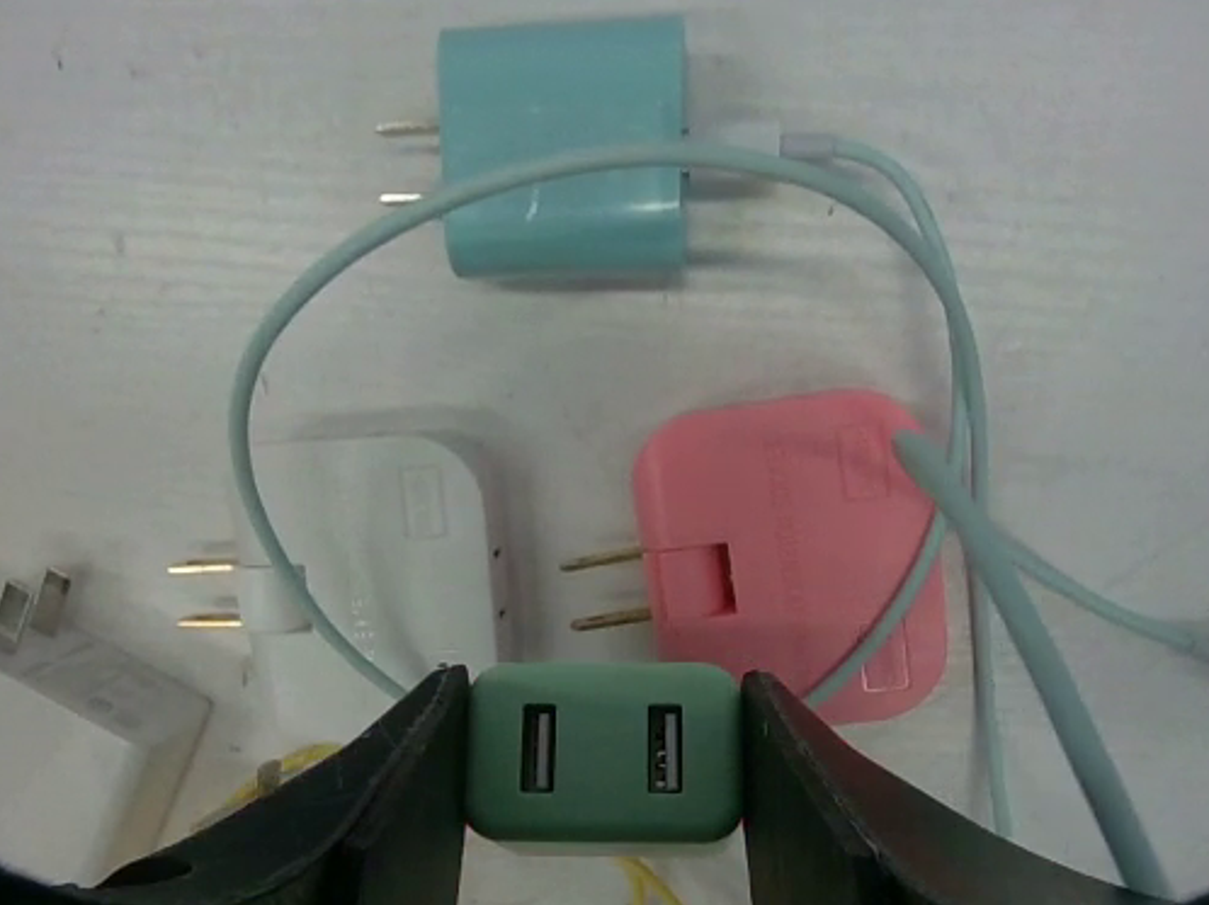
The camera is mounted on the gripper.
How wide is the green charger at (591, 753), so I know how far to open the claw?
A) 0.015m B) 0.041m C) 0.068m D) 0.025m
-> D
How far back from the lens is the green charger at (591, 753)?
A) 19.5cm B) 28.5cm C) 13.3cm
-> C
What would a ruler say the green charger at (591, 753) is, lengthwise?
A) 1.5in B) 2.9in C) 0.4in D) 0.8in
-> A
